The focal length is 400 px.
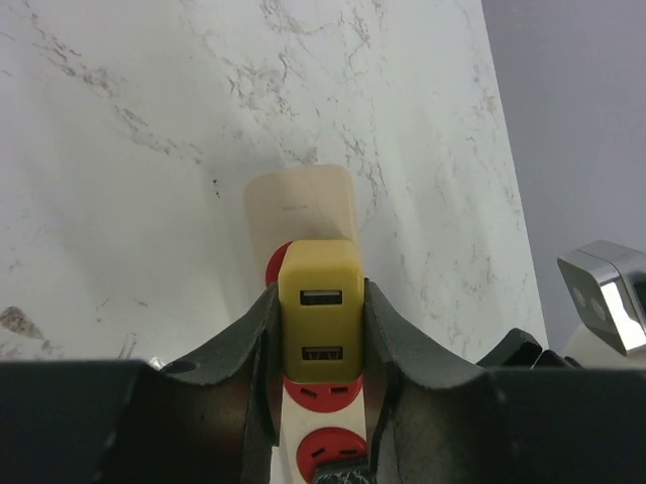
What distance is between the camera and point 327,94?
235 millimetres

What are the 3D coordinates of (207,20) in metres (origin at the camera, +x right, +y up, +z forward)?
(-0.058, 0.106, 0.186)

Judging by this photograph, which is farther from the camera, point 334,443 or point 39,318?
point 334,443

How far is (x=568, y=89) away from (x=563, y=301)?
9.64 inches

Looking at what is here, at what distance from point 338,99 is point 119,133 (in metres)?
0.129

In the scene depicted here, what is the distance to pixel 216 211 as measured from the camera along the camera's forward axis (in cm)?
19.0

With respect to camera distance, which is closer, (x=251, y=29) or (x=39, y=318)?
(x=39, y=318)

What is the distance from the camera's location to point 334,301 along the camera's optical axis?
0.396 ft

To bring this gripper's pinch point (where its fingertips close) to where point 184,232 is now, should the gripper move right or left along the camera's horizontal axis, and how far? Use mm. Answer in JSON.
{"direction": "left", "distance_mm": 64}

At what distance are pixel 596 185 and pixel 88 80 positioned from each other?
462 mm

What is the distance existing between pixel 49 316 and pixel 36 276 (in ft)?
0.051

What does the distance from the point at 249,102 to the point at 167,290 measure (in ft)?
0.334

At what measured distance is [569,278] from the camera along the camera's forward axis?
0.627ft

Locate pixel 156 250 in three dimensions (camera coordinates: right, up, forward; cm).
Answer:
(-7.5, -0.3, 17.1)

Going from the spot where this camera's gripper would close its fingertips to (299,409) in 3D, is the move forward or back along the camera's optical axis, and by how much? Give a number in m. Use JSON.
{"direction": "forward", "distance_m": 0.032}

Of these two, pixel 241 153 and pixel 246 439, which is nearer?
pixel 246 439

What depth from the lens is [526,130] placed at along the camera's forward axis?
16.77 inches

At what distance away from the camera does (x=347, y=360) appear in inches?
4.92

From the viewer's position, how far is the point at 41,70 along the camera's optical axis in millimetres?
144

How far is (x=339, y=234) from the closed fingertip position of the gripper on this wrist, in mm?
26

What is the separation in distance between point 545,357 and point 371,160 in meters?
0.152

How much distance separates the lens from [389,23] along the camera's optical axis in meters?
0.272

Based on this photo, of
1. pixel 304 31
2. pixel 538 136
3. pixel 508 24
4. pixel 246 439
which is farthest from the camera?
pixel 538 136

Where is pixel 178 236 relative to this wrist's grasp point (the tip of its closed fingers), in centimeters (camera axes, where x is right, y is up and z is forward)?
(-6.6, 2.2, 2.8)

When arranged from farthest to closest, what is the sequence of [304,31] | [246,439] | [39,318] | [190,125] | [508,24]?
[508,24]
[304,31]
[190,125]
[39,318]
[246,439]

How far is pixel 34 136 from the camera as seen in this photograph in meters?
0.143

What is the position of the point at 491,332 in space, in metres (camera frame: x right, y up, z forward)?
(0.152, -0.083, 0.368)
